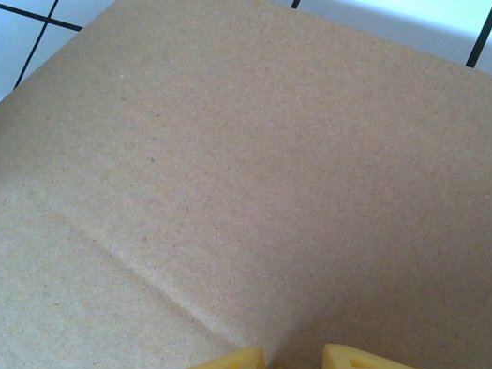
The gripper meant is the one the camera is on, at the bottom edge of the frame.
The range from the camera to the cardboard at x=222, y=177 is 11.6 cm.
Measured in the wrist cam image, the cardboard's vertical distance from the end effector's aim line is 3.5 cm up.
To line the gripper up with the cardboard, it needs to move 2.3 cm left.
